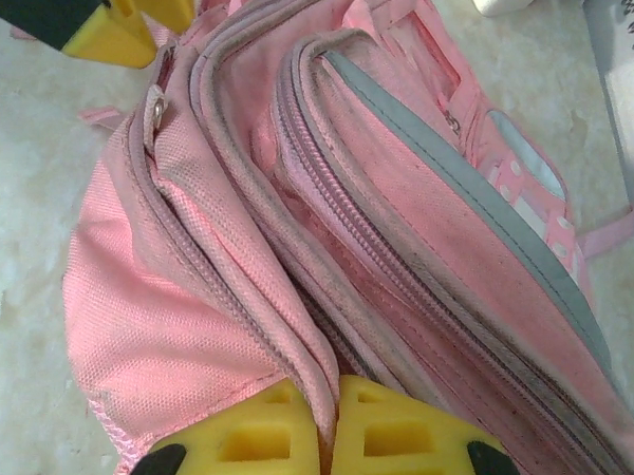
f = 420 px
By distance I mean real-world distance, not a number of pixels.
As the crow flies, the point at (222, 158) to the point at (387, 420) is seven centimetres.
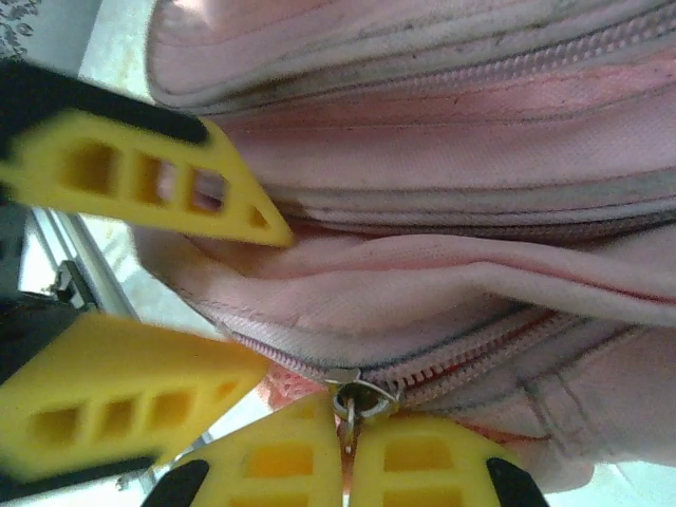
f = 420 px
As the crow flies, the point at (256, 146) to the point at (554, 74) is eight centimetres.
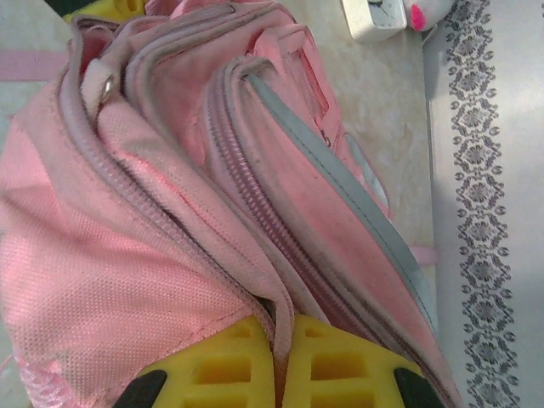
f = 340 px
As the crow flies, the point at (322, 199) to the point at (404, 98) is fifty-two centimetres.
